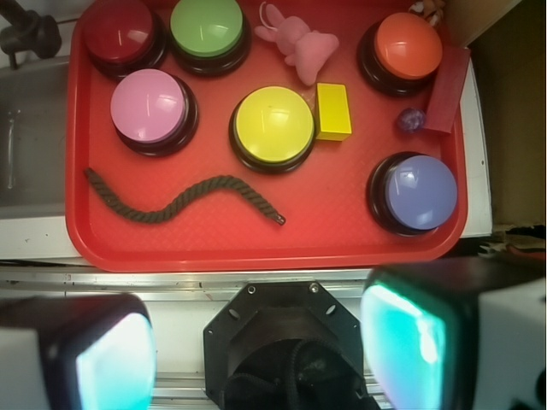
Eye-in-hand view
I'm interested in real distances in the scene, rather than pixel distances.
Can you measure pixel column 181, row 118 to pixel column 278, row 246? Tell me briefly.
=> They're about 160 millimeters apart.
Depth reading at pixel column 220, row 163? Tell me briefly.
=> Approximately 295 millimeters.
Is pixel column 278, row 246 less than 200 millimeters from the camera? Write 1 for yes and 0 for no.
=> 0
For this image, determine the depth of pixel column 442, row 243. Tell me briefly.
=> Depth: 291 millimeters.
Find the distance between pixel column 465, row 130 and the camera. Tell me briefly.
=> Looks like 319 millimeters.
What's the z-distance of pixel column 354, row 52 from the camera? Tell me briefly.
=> 311 millimeters from the camera.
